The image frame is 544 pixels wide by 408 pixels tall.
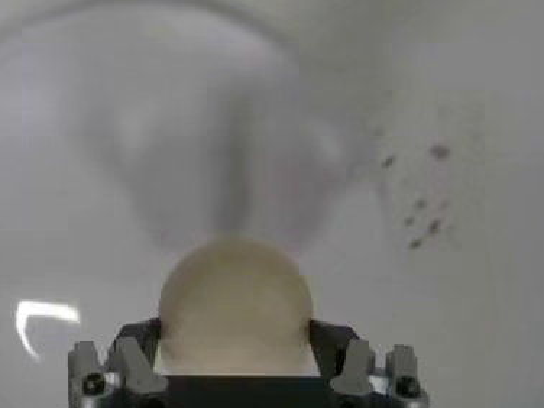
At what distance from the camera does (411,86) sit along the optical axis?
361mm

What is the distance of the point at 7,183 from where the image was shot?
0.28 metres

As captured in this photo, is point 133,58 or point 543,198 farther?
point 543,198

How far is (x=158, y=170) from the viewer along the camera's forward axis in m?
0.31

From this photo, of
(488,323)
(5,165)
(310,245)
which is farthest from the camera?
(488,323)

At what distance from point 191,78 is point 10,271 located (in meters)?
0.17

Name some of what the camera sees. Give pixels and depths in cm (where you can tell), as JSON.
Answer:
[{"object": "baozi", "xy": [236, 308]}, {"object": "plate", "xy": [34, 183], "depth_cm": 29.0}]

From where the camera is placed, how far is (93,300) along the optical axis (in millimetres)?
302

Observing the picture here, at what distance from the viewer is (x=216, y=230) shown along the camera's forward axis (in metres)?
0.32

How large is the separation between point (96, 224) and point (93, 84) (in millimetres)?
91

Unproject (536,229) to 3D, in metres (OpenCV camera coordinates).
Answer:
(0.200, 0.020, 0.388)

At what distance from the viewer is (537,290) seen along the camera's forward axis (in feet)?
1.28

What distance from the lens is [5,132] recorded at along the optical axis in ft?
0.92

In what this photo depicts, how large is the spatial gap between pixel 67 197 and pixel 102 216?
1.00 inches

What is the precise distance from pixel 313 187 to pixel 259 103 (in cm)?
6.7

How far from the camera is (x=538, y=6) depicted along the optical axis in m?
0.39

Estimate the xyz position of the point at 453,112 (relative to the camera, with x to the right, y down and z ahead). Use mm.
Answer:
(132, -67, 370)

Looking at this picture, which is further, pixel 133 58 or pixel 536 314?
pixel 536 314
